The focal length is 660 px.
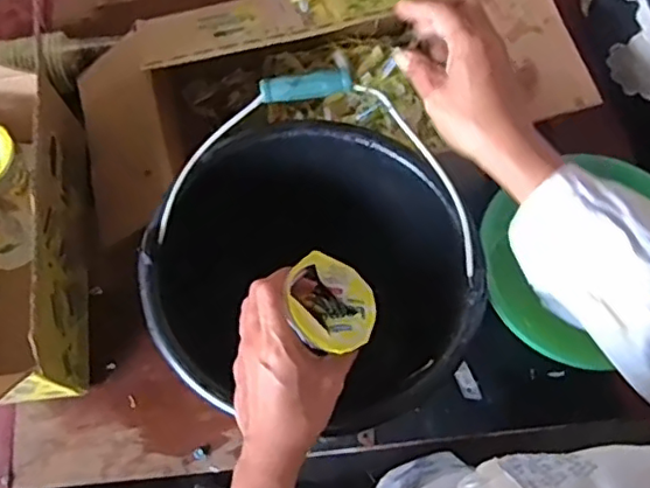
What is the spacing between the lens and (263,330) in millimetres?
464

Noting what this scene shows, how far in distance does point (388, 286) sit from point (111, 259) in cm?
32.5

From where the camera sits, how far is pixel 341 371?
47.9cm

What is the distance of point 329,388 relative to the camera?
1.552 feet

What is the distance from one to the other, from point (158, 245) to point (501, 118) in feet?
0.948

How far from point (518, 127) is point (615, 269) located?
0.380 ft

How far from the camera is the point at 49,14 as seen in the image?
0.898m

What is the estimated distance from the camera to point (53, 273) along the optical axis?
0.662 m

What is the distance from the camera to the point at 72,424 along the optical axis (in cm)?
70.6

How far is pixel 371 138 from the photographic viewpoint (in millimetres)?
586

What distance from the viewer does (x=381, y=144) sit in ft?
1.921

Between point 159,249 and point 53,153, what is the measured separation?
0.253 meters

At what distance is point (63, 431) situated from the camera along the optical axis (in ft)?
2.311

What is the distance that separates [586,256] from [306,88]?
0.259m

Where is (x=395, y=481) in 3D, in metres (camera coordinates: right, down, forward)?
(0.059, 0.204, 0.559)

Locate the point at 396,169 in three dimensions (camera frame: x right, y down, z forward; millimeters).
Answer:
(62, -64, 588)

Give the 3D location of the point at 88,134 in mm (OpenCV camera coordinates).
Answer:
(-280, -127, 781)
